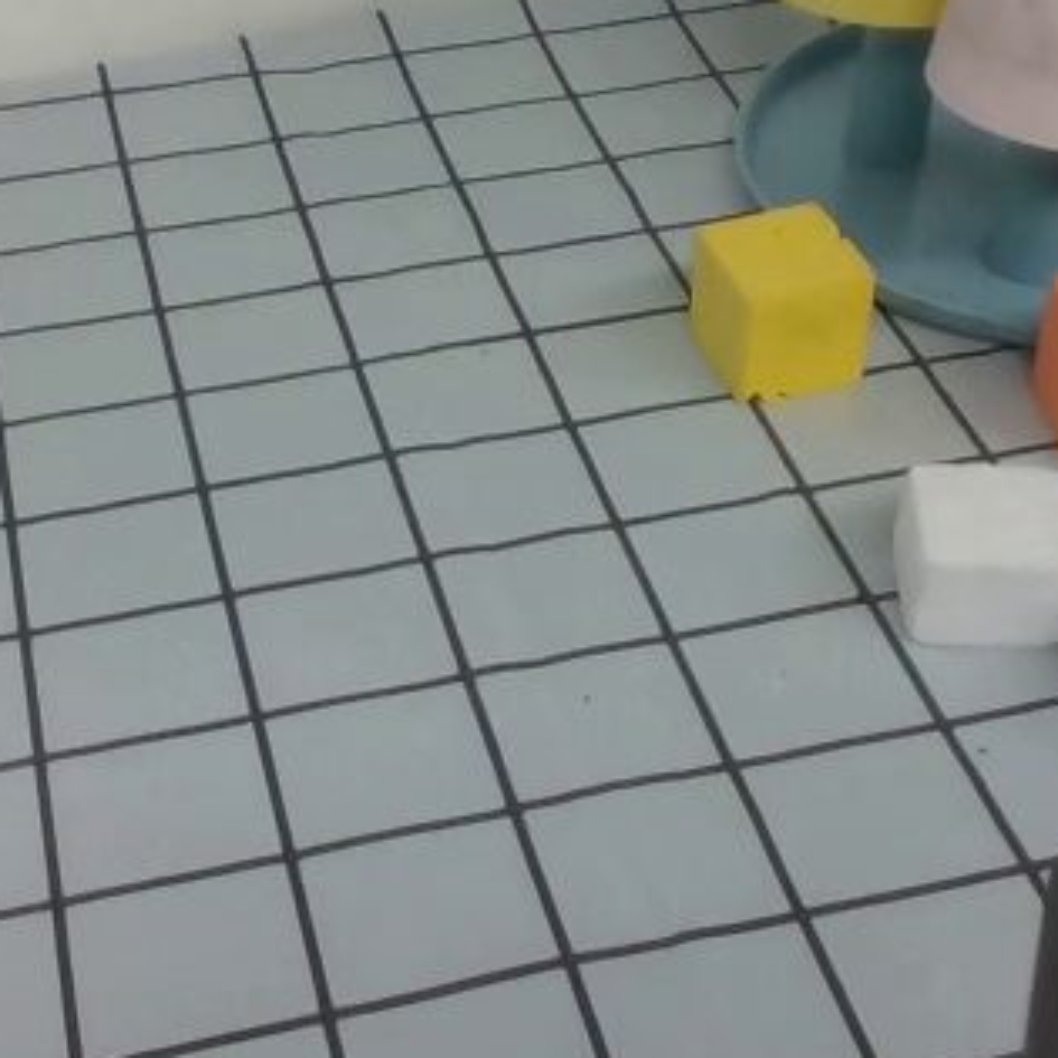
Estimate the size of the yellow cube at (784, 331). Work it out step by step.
Physical size ~ 4.8 cm
Endpoints: (784, 209), (784, 398)
Size in the image = 398 - 209 = 189 px
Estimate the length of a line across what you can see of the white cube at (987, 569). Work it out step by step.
Physical size ~ 4.0 cm
Endpoints: (987, 468), (987, 646)
Size in the image = 646 - 468 = 178 px
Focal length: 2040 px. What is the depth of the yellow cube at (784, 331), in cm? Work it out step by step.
Distance = focal length * physical size / size in the image = 2040 * 4.8 / 189 = 51.8 cm
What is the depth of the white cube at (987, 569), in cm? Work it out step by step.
Distance = focal length * physical size / size in the image = 2040 * 4.0 / 178 = 45.8 cm
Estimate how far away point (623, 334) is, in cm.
55.2
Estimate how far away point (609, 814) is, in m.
0.424
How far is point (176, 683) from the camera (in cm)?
45.5
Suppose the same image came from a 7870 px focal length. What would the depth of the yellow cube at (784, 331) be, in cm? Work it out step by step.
Distance = focal length * physical size / size in the image = 7870 * 4.8 / 189 = 199.9 cm
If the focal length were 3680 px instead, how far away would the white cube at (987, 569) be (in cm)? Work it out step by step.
Distance = focal length * physical size / size in the image = 3680 * 4.0 / 178 = 82.7 cm
